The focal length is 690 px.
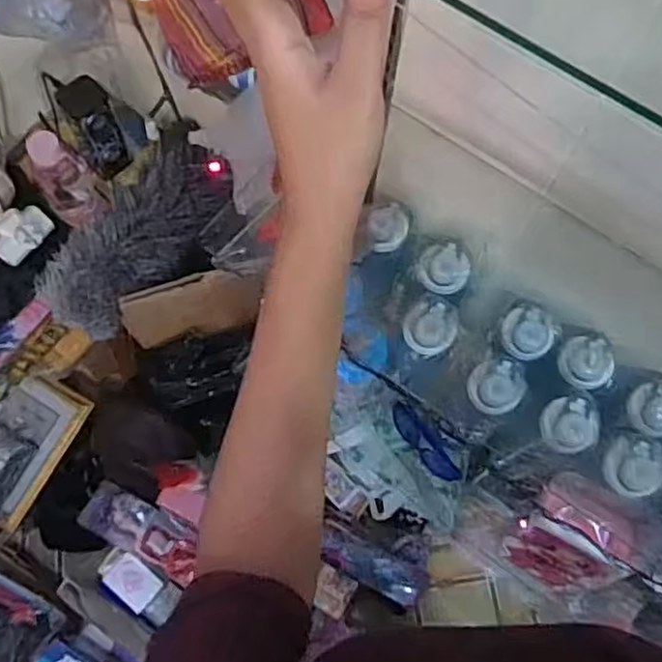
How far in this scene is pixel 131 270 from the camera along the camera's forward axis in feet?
3.408

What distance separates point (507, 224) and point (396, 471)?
1.566 ft

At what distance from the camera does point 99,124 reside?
1055mm

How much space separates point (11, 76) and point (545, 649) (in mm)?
1126

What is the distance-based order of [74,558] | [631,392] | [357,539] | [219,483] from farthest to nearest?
[74,558] > [357,539] > [631,392] > [219,483]

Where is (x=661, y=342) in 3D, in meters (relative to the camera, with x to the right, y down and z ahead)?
(0.370, 0.013, 0.774)

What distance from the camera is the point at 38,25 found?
68.6 centimetres

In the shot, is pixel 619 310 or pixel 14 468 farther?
pixel 14 468

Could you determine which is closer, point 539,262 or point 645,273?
point 645,273

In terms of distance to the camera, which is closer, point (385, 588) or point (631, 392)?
point (631, 392)

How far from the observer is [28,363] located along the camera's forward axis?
3.430ft

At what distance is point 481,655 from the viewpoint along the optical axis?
85.1cm

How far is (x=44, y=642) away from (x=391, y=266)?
3.066 feet

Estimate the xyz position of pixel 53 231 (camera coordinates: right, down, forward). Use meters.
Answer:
(-0.432, -0.155, 1.078)

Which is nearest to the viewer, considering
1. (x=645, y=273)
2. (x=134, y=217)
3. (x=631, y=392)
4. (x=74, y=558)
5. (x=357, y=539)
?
(x=645, y=273)

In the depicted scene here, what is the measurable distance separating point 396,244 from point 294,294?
0.535 metres

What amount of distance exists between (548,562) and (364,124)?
0.719 metres

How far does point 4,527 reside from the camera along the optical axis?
138.4 cm

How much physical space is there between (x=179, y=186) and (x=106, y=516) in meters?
0.640

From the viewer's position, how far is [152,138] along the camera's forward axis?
113.0 cm

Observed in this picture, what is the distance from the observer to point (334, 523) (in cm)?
128.7

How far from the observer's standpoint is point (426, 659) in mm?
865

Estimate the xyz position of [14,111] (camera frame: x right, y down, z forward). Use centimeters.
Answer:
(-51.1, -35.4, 111.3)
